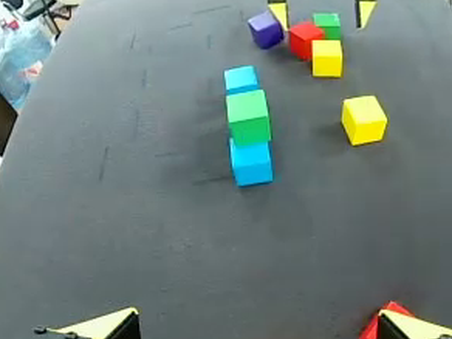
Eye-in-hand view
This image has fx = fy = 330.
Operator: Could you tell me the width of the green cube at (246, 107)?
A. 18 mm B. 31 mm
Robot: B. 31 mm
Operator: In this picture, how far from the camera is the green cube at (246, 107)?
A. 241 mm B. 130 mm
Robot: A. 241 mm
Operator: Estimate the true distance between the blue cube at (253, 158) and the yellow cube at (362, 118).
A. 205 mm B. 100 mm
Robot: B. 100 mm
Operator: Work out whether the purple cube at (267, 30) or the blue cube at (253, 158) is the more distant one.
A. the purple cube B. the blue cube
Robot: A. the purple cube
